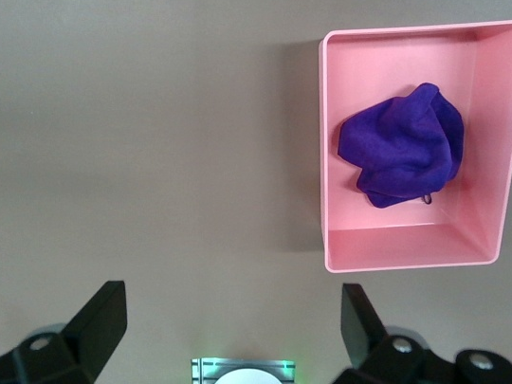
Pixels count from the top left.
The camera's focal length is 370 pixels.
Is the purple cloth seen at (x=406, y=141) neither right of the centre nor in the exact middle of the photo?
no
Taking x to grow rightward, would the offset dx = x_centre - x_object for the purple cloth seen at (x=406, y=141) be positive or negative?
negative
